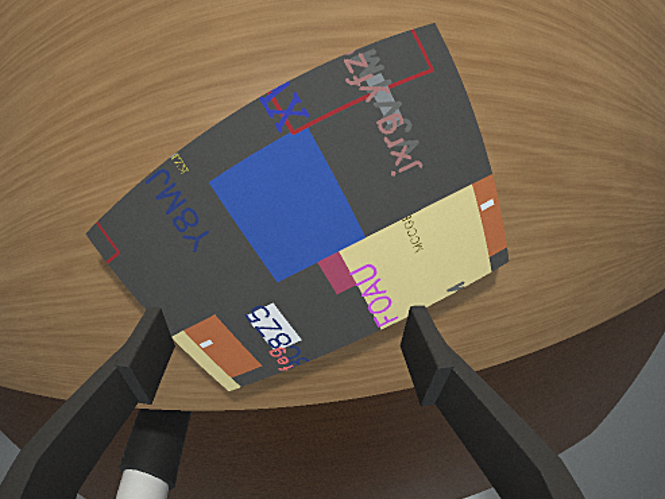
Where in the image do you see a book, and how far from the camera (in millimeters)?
(314, 212), 149 millimeters

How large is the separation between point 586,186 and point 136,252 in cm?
32.6

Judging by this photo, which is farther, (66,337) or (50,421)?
(66,337)

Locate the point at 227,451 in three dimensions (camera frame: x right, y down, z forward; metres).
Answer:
(-0.637, 1.240, 1.425)

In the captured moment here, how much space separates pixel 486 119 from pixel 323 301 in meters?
0.15

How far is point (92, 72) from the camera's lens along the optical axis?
10.5cm

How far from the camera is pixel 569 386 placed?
171.9 cm

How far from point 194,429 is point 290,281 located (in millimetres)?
1677

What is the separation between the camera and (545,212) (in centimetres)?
17.9

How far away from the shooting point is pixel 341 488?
187.3 cm

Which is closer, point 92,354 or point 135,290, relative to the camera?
point 135,290

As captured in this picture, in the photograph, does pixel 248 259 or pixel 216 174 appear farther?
pixel 248 259

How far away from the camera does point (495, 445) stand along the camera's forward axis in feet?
0.20

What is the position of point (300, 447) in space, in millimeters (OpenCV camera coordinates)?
(-178, 1163, 1450)

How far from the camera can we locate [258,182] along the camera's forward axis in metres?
0.14

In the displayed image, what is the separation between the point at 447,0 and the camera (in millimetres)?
115

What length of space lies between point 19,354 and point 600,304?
675 mm

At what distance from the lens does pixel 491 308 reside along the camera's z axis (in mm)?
210
